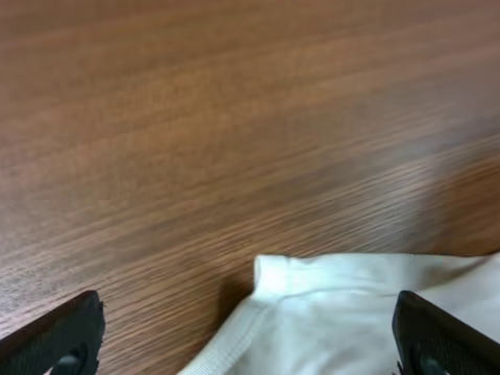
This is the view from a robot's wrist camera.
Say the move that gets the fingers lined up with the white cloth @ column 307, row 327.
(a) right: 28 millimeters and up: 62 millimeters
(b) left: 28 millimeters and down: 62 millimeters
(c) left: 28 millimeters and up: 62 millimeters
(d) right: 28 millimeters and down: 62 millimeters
(d) right: 28 millimeters and down: 62 millimeters
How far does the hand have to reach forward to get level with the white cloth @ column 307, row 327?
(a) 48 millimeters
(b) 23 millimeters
(a) 48 millimeters
